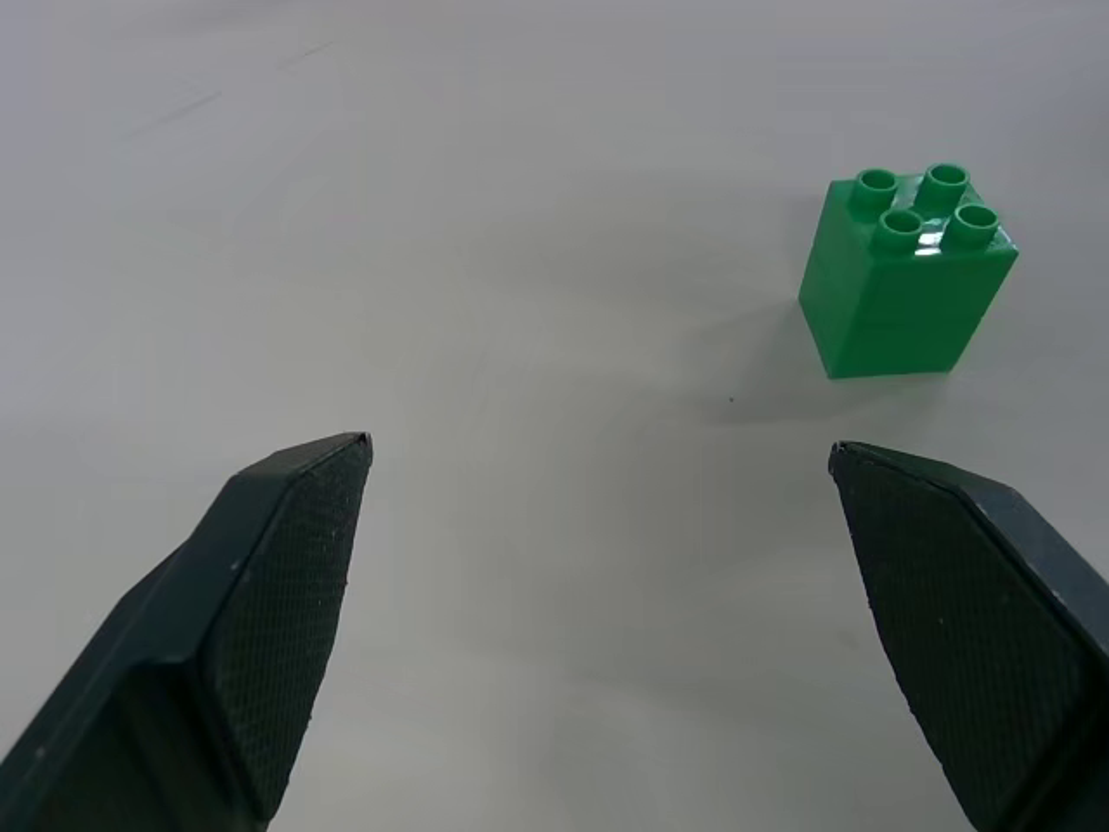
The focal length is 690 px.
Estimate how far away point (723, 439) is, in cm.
17.0
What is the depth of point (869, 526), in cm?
9.1
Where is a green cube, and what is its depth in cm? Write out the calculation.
Pixel: (910, 260)
Edges: (805, 276), (1011, 264)
Apparent span = √((1011 − 805)² + (276 − 264)²) = 206 px
Actual span ≈ 5.0 cm
Depth = focal length × actual span / apparent span = 690 × 5.0 / 206 = 16.7 cm
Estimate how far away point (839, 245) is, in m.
0.173
